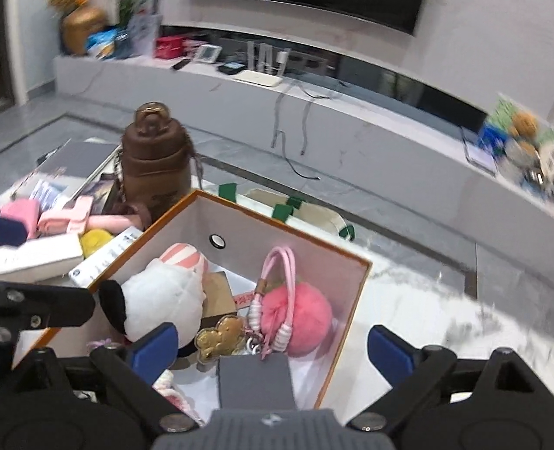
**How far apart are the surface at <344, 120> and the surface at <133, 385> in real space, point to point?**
Somewhere around 1339 millimeters.

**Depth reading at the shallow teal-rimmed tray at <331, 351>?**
I can't spot any shallow teal-rimmed tray.

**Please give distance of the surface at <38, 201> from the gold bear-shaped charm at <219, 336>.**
Approximately 438 millimeters.

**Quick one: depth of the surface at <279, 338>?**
I'd say 355 millimeters.

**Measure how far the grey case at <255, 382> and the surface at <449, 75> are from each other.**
That's roughly 1424 millimeters.

